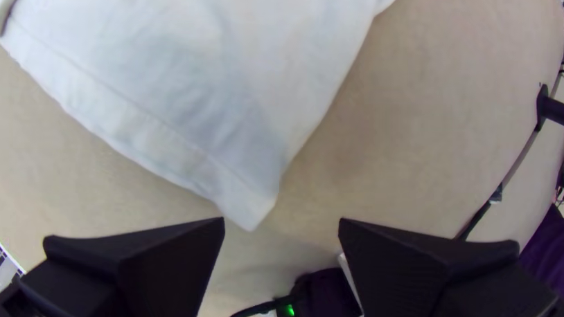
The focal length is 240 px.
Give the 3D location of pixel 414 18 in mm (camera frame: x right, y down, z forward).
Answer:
(78, -83, 108)

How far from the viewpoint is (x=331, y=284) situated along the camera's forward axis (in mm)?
150

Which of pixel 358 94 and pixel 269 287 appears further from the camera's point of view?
pixel 269 287

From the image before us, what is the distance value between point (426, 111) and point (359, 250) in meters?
0.102

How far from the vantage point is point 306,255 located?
6.29 inches

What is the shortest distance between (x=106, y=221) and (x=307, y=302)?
0.490 feet

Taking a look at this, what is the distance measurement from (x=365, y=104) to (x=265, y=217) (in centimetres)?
8.8

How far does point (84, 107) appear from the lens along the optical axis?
9.7cm

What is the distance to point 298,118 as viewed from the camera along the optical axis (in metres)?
0.121

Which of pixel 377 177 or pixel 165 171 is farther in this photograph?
pixel 377 177

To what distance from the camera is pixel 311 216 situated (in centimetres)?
14.7

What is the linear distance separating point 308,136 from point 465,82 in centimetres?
12.7

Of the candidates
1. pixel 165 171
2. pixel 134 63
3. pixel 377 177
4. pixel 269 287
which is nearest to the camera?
pixel 134 63

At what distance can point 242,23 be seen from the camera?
99 millimetres

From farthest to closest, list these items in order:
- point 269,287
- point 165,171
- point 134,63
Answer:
point 269,287, point 165,171, point 134,63

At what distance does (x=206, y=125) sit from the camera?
11.5cm

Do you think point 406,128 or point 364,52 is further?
point 406,128

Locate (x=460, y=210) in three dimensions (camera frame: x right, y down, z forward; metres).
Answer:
(0.170, 0.048, 0.178)

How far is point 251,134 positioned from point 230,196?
0.038 meters

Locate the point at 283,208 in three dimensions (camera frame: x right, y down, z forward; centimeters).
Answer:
(0.1, 3.0, 14.1)

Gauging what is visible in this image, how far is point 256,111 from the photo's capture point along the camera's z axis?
117 millimetres

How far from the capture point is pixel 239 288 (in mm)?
164

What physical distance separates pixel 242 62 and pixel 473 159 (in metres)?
0.196
